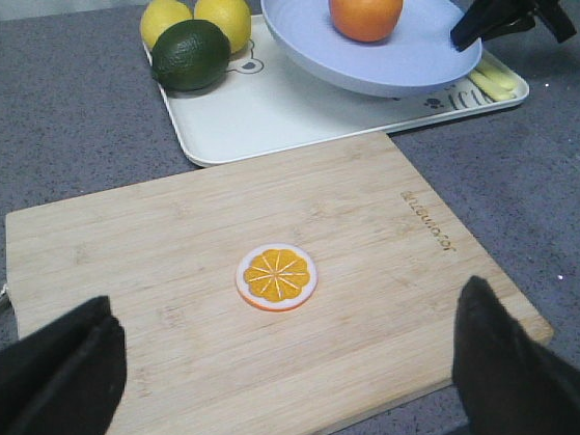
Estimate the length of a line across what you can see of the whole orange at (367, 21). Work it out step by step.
Actual size ≈ 6.6 cm
Edge pixels: (332, 21), (397, 21)
Size in the image = 397 - 332 = 65 px
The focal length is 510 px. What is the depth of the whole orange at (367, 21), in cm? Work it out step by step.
Depth = focal length × actual size / size in the image = 510 × 6.6 / 65 = 51.8 cm
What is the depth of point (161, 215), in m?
0.393
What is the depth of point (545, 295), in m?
0.374
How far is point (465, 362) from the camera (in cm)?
9.7
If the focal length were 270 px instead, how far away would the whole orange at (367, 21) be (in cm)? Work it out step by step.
Depth = focal length × actual size / size in the image = 270 × 6.6 / 65 = 27.4 cm
